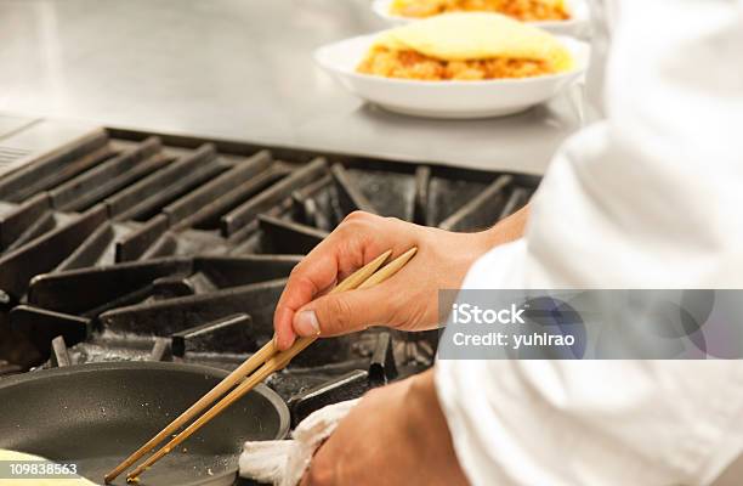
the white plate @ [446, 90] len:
0.8 ft
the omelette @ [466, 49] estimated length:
0.6 ft
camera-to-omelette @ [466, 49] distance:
5.4 ft
